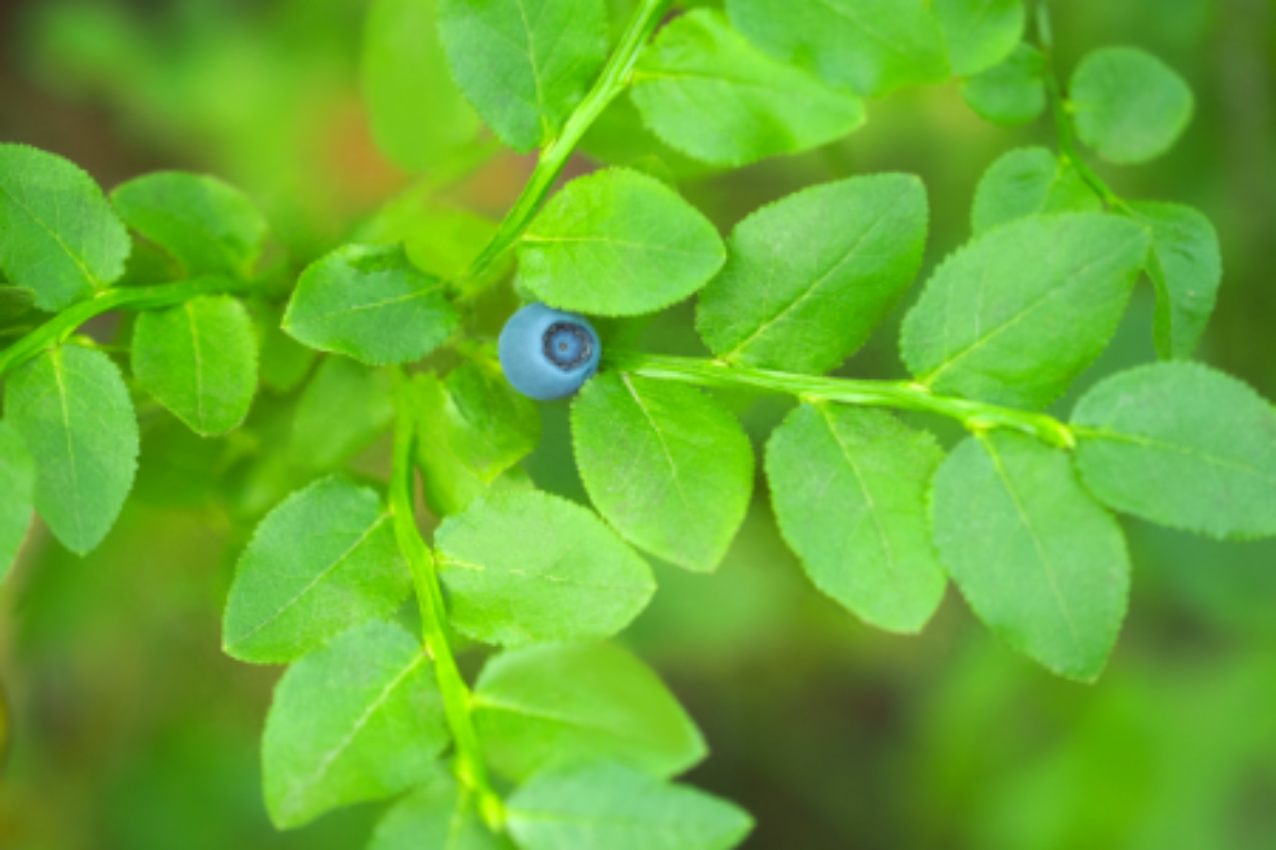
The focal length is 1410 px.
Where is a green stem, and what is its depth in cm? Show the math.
Location: (843, 392)
Edges: (605, 358), (1070, 432)
Size in the image = √((1070 - 605)² + (432 - 358)²) = 471 px
Physical size ≈ 3.7 cm
Distance from the camera = focal length · physical size / size in the image = 1410 · 3.7 / 471 = 11.1 cm
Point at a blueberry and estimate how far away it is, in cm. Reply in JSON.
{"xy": [548, 352], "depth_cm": 10.9}
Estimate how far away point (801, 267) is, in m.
0.11
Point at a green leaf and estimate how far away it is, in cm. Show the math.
Location: (1025, 307)
Edges: (917, 375), (1146, 233)
Size in the image = √((1146 - 917)² + (375 - 233)²) = 269 px
Physical size ≈ 2.0 cm
Distance from the camera = focal length · physical size / size in the image = 1410 · 2.0 / 269 = 10.5 cm
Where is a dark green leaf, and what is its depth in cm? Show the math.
Location: (1033, 551)
Edges: (968, 440), (1101, 670)
Size in the image = √((1101 - 968)² + (670 - 440)²) = 266 px
Physical size ≈ 2.0 cm
Distance from the camera = focal length · physical size / size in the image = 1410 · 2.0 / 266 = 10.6 cm
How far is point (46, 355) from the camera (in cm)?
10.8
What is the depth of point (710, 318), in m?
0.11
